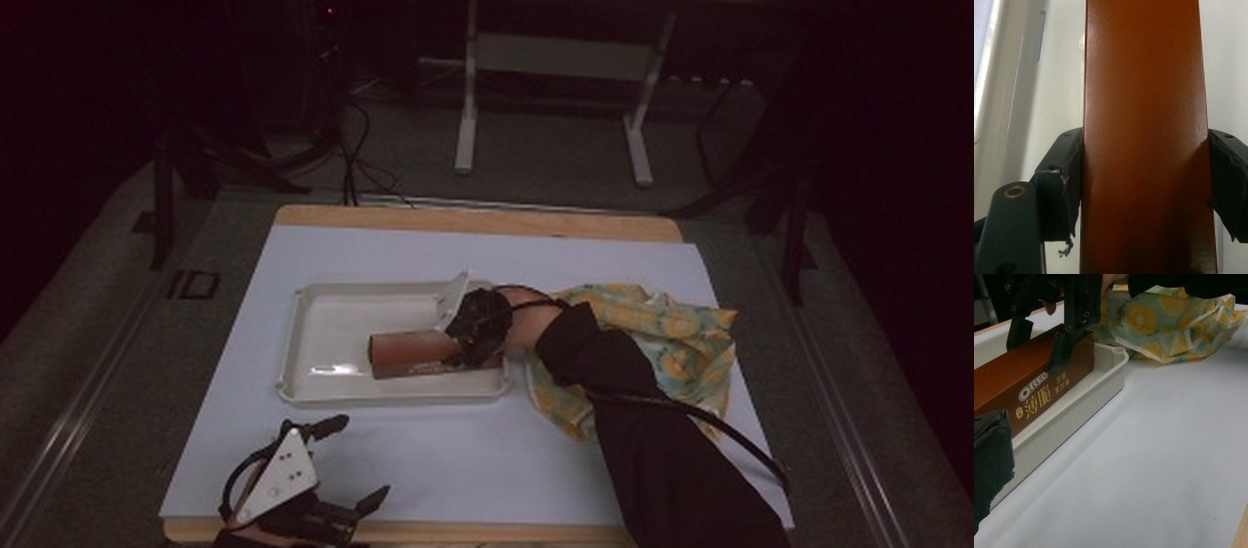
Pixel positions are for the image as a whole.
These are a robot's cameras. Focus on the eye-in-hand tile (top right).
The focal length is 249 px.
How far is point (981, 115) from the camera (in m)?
0.105
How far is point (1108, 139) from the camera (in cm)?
8.3
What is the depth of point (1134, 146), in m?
0.083
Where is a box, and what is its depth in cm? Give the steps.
Position in the image: (1144, 137)
Edges: (1085, 137), (1207, 137)
Size in pixels = 1207 − 1085 = 122 px
Actual size ≈ 4.2 cm
Distance from the camera = focal length × actual size ÷ size in pixels = 249 × 4.2 ÷ 122 = 8.6 cm
